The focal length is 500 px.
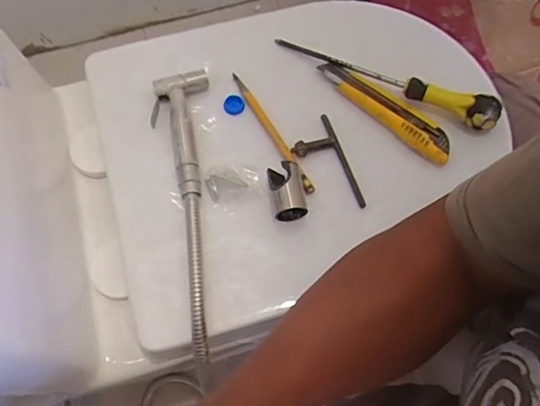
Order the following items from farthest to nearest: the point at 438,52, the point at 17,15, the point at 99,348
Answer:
the point at 17,15
the point at 438,52
the point at 99,348

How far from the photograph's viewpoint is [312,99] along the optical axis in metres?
0.542

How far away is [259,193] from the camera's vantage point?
1.592 feet

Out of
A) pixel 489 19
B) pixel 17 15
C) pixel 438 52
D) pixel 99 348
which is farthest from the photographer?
pixel 17 15

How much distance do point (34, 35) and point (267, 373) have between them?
1000 mm

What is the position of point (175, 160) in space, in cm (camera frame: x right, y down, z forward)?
(-9.2, -4.2, 48.5)

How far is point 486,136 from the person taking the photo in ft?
1.668

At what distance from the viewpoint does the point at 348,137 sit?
0.530 meters

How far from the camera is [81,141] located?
546mm

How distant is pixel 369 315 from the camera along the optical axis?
14.28 inches

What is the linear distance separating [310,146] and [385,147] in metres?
0.080

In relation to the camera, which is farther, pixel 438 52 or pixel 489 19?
pixel 489 19

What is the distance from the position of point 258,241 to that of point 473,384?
8.57 inches

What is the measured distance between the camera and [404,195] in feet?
1.607

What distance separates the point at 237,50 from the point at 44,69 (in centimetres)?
74.0

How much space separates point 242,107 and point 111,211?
173 millimetres

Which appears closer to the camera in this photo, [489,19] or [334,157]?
[334,157]

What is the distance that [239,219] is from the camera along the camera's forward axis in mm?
479

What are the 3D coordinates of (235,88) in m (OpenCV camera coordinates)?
(-0.037, -0.122, 0.532)

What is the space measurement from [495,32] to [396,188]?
1.479ft

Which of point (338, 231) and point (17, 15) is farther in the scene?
point (17, 15)

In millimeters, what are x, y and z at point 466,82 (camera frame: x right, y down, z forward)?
(243, -148, 617)

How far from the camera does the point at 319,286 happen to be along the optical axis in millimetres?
383
